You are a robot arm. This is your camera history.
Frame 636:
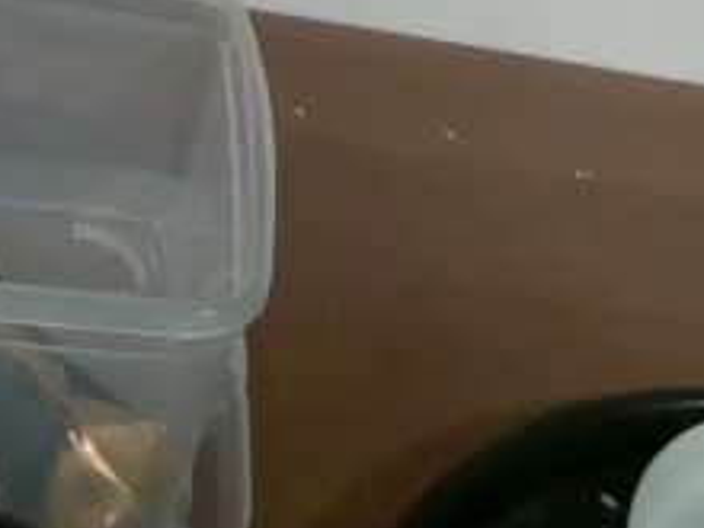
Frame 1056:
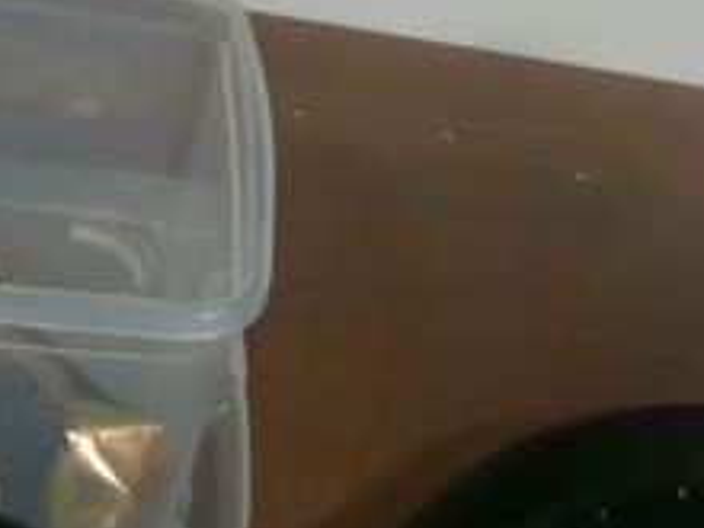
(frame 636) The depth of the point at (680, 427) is 14.6 in.
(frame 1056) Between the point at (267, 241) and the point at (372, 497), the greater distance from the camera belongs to the point at (372, 497).
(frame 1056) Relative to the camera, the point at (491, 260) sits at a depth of 18.1 in.
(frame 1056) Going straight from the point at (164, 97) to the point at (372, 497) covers 6.2 in.
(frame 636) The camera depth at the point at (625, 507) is 13.7 in.
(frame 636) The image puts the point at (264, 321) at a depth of 15.3 in.
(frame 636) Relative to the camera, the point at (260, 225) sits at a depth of 9.7 in.
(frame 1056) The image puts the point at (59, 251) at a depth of 15.1 in.
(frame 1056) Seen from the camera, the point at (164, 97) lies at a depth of 14.8 in.
